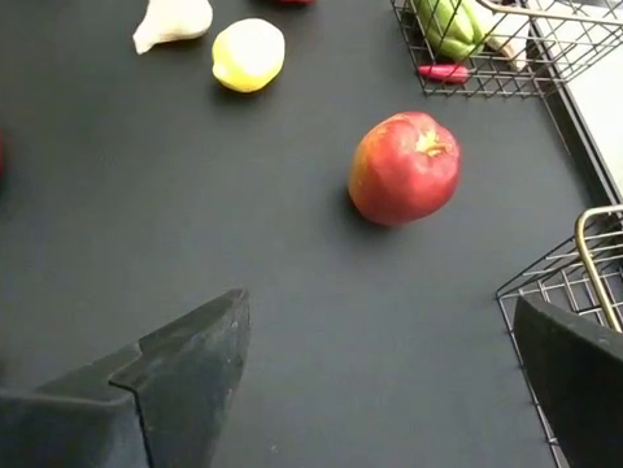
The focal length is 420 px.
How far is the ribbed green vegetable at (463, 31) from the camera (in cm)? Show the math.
Physical size: about 6.2 cm
Endpoints: (425, 31), (488, 31)
Size in the image = 488 - 425 = 63 px
Distance from the camera = focal length * physical size / size in the image = 420 * 6.2 / 63 = 41.3 cm
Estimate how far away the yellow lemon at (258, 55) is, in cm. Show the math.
Physical size: about 5.4 cm
Endpoints: (213, 55), (283, 55)
Size in the image = 283 - 213 = 70 px
Distance from the camera = focal length * physical size / size in the image = 420 * 5.4 / 70 = 32.4 cm
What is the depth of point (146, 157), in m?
0.309
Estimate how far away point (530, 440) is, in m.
0.318
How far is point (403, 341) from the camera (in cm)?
31.7
